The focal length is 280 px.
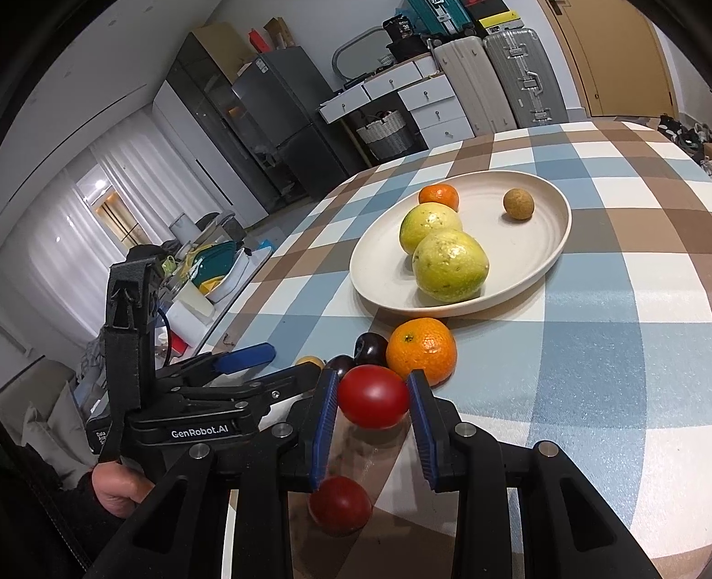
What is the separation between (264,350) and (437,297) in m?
0.17

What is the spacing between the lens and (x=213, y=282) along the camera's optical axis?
2.850ft

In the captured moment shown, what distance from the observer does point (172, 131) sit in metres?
2.93

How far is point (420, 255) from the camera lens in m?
0.19

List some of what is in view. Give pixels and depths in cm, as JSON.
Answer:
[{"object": "red tomato", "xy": [373, 396], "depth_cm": 11.4}]

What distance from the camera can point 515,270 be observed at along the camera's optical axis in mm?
190

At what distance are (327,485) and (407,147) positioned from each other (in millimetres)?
2423

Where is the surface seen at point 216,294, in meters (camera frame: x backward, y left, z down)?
(-0.863, 0.474, 0.010)

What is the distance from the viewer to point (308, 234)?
51.7 centimetres

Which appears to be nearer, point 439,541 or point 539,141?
point 439,541

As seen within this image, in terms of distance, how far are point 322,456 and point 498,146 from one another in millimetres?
510

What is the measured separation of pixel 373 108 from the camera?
6.927 feet

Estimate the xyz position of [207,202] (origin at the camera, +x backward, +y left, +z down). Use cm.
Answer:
(-362.1, 222.6, -133.3)

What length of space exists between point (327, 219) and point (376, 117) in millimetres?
2153

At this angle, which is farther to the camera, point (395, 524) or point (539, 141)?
point (539, 141)

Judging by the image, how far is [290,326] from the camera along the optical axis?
31.2 cm

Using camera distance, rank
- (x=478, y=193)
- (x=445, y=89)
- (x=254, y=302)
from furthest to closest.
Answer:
(x=445, y=89), (x=254, y=302), (x=478, y=193)

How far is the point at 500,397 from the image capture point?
13.5 cm
